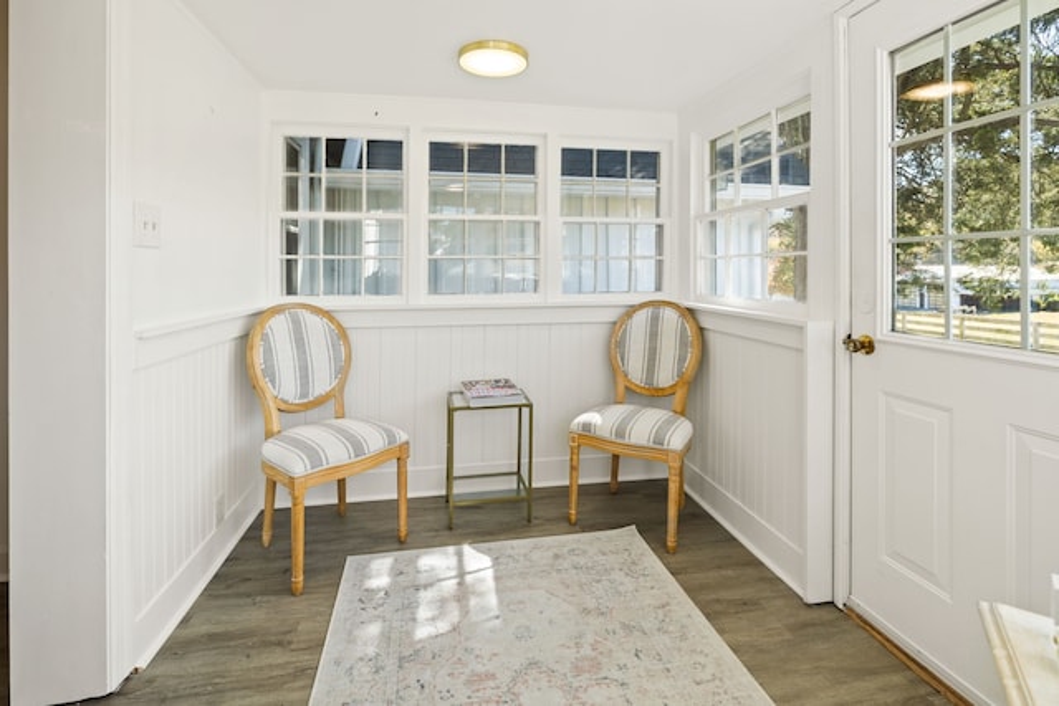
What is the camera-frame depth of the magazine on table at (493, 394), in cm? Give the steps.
Opposite edges: (462, 396), (524, 392)
Real size across the view ~ 32.0 cm
Size in the image = sqrt((524 - 462)**2 + (396 - 392)**2) = 62 px
Focal length ~ 580 px
Depth = focal length * real size / size in the image = 580 * 32.0 / 62 = 299.4 cm
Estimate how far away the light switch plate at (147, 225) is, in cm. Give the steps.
Opposite edges: (147, 202), (146, 248)
Real size across the view ~ 14.7 cm
Size in the image = sqrt((147 - 146)**2 + (248 - 202)**2) = 46 px
Depth = focal length * real size / size in the image = 580 * 14.7 / 46 = 185.3 cm
